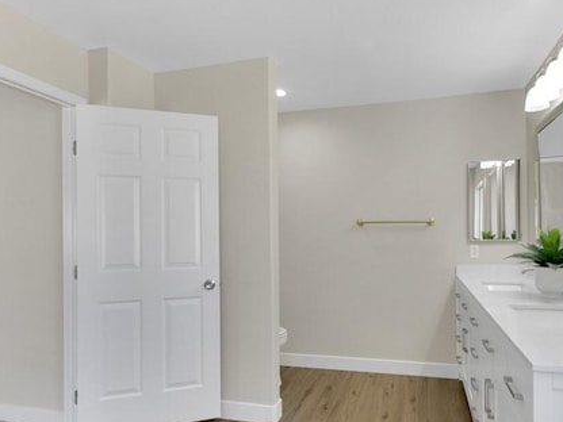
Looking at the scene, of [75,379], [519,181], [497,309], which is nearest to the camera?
[497,309]

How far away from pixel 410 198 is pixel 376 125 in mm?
726

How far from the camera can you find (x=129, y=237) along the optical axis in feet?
7.45

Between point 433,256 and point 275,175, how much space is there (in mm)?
1519

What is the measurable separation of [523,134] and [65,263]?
11.0 feet

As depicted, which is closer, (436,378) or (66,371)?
(66,371)

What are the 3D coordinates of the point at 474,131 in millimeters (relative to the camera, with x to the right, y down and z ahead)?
(1626, -662, 2772)

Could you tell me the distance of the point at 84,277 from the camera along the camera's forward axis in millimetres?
2210

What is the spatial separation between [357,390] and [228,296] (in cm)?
127

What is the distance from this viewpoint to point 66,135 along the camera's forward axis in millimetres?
2345

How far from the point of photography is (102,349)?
2.20 meters

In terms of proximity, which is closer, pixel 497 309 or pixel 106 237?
pixel 497 309

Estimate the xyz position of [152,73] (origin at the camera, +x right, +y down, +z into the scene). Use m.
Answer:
(-0.88, -0.96, 2.78)

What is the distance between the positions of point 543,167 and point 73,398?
3352 mm

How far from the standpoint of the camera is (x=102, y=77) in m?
2.49

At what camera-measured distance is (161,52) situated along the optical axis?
2486mm

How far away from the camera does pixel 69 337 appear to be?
2.23m

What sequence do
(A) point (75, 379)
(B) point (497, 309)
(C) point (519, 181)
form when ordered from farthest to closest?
(C) point (519, 181) → (A) point (75, 379) → (B) point (497, 309)

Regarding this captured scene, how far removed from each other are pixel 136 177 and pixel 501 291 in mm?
2298

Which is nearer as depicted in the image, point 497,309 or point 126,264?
point 497,309

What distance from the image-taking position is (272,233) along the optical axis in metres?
2.36

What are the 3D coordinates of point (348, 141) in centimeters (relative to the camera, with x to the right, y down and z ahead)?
(64, -63, 322)

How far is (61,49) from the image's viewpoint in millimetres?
2387
